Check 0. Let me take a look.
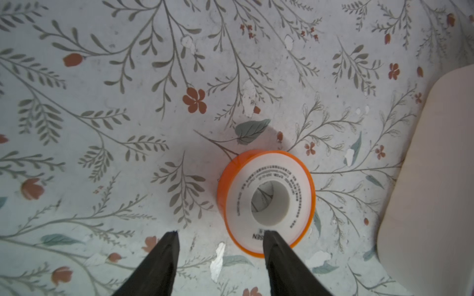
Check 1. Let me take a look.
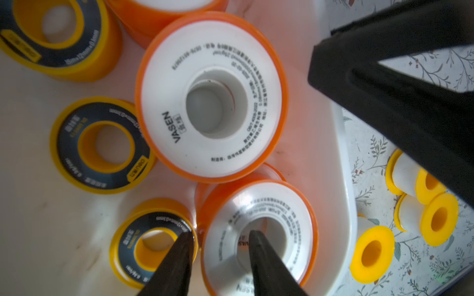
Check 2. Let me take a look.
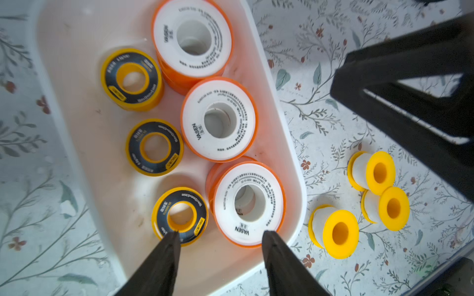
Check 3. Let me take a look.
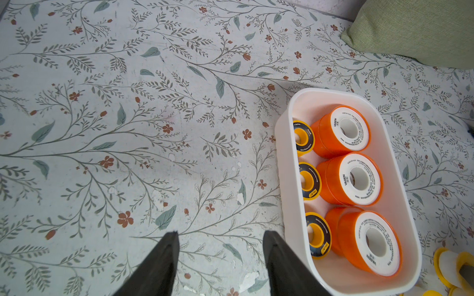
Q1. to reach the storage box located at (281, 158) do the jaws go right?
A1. Yes

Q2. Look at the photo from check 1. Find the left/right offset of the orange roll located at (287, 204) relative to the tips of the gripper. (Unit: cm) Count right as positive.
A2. 3.3

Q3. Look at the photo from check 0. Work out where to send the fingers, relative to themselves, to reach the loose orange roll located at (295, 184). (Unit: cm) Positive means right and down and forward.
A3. 5.0, -1.1, 3.3

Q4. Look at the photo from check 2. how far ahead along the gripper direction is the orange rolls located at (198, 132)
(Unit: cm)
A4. 6.7

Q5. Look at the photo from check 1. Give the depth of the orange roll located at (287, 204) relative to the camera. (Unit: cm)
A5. 9.0

